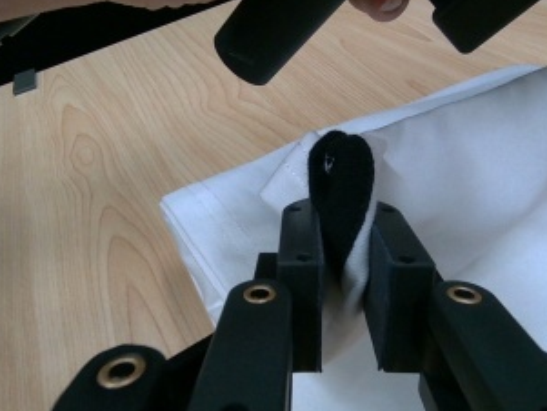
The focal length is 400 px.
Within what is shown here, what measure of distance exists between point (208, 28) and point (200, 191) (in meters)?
0.271

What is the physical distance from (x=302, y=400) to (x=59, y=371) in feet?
0.363

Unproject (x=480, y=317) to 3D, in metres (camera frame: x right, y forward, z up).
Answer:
(0.034, 0.062, -0.018)

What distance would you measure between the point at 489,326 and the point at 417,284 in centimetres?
1.6

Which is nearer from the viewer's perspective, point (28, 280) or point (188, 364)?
point (188, 364)

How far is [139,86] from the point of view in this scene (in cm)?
35.7

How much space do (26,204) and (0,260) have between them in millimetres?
47

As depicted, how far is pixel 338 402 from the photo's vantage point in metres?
0.145

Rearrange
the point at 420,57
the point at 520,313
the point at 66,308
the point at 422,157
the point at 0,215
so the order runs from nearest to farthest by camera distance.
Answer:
the point at 422,157
the point at 520,313
the point at 66,308
the point at 0,215
the point at 420,57

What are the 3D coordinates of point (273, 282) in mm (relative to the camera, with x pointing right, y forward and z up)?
(0, 75, -15)

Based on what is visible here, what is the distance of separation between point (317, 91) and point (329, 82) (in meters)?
0.015

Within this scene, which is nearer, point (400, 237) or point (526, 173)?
point (400, 237)

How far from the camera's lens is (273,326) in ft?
0.206

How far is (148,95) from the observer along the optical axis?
341mm

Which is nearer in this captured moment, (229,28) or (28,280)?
(229,28)

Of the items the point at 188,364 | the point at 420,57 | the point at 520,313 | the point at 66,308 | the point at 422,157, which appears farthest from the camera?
the point at 420,57

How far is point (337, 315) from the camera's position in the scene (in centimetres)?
9.4

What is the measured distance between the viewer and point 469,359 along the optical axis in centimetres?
5.4

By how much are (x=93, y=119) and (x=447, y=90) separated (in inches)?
10.84

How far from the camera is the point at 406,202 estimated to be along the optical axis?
0.123 m

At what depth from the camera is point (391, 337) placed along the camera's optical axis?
0.077 m

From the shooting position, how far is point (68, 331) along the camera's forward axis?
0.194 meters

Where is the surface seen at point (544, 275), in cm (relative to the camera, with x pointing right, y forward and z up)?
(11.6, 16.0, -3.0)
